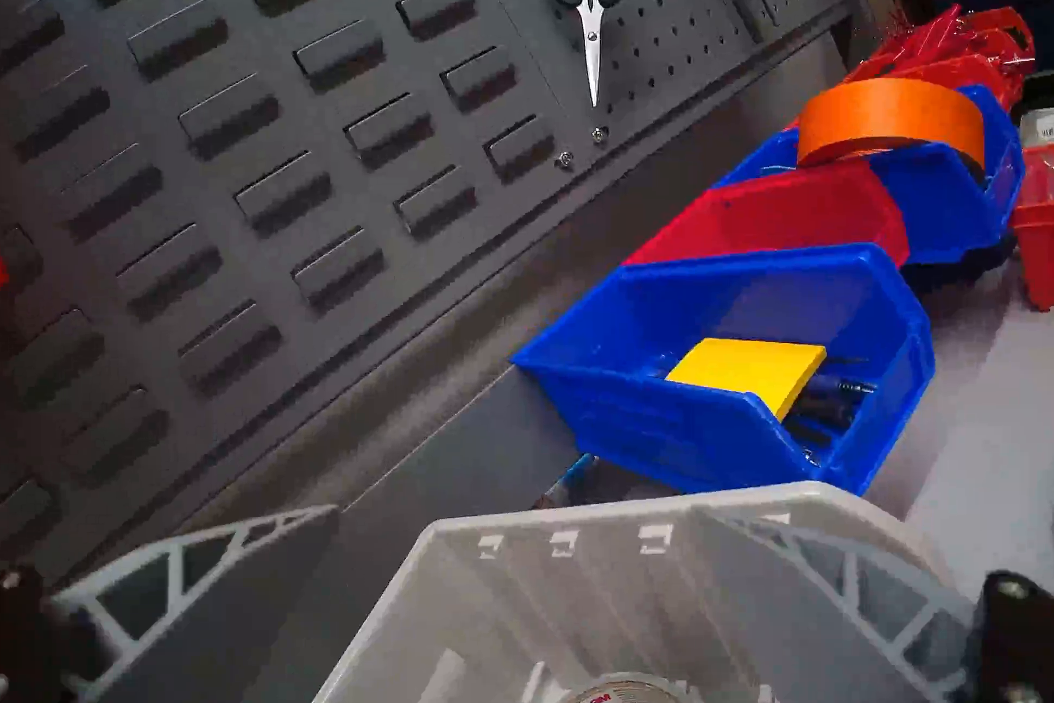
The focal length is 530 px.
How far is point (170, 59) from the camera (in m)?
0.24
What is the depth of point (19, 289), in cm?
22.3
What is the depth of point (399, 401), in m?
0.33
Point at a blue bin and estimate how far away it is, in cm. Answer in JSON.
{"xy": [625, 330], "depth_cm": 35.7}
